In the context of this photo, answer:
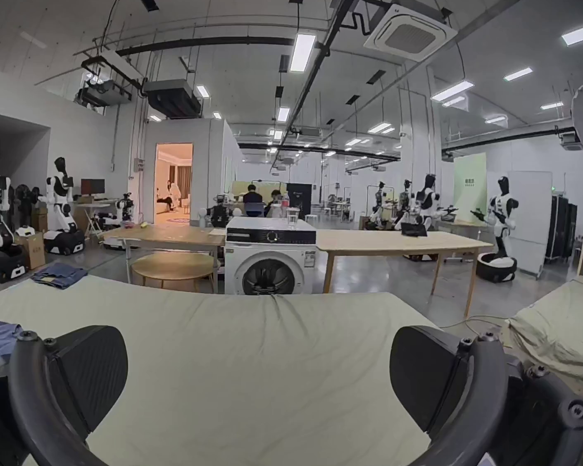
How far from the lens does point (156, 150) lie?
18.245ft

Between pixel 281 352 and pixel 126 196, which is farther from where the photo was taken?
pixel 126 196

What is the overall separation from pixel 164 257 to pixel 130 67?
3889 mm

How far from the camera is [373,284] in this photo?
3.021 metres

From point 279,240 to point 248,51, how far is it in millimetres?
6518

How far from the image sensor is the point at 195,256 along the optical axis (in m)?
2.093

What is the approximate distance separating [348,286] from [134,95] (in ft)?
21.924

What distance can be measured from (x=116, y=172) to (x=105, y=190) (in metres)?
0.616

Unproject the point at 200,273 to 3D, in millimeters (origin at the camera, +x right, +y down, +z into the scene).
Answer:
(-687, 322, 1692)

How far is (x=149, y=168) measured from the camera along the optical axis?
5600mm

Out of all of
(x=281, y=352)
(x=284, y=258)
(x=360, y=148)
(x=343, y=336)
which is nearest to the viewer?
(x=281, y=352)

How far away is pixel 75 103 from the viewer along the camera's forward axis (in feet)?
10.210

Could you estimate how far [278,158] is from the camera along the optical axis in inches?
316.19

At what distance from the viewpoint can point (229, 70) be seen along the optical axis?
6272mm

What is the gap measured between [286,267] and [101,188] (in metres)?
5.333

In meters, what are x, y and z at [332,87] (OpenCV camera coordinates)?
(1.692, -5.353, 7.610)

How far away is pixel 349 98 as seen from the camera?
8352 millimetres

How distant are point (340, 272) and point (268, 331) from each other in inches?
111.81

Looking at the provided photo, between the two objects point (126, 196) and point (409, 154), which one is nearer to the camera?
point (126, 196)

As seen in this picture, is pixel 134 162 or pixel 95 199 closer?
pixel 95 199

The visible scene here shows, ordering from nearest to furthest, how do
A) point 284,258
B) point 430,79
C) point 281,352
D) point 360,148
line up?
1. point 281,352
2. point 284,258
3. point 430,79
4. point 360,148

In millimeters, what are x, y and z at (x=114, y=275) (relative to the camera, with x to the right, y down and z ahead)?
(-2125, 569, 2283)

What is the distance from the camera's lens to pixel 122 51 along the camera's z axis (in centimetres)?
258.9
